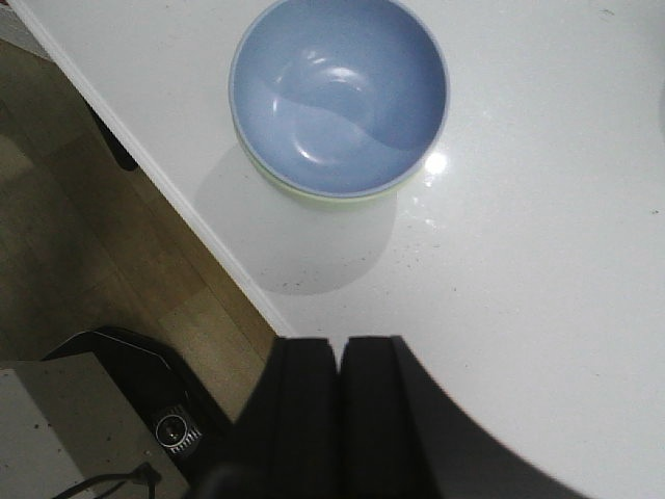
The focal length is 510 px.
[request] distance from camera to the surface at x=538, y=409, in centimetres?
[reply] 32.7 centimetres
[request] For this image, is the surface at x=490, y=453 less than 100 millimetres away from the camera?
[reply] yes
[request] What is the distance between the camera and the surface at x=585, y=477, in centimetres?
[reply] 31.4 centimetres
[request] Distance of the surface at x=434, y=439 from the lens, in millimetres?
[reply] 77 millimetres
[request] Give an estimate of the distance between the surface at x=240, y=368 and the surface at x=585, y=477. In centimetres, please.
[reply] 85.2 centimetres
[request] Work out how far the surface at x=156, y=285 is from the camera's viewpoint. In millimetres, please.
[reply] 1137 millimetres
